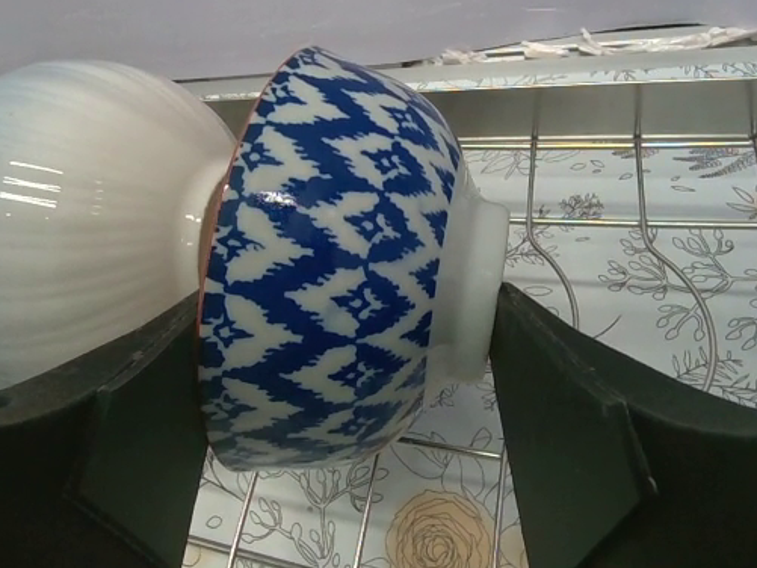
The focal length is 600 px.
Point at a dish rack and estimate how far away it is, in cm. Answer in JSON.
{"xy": [639, 177], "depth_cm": 24.3}
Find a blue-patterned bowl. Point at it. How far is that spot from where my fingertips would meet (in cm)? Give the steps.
Where the fingertips would meet: at (357, 297), depth ≈ 14.9 cm
Blue-patterned bowl: at (348, 169), depth ≈ 12.2 cm
Ahead = object depth − fingertip depth = 12.2 − 14.9 = -2.7 cm
Right of the fingertips ≈ -0.2 cm
Down from the fingertips ≈ -3.0 cm
Total distance = √(ahead² + right² + down²) = √((-2.7)² + (-0.2)² + (-3.0)²) = 4.0 cm
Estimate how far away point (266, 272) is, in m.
0.114
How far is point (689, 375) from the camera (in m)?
0.213
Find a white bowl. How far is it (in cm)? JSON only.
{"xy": [68, 185], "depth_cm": 15.1}
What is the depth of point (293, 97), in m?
0.127
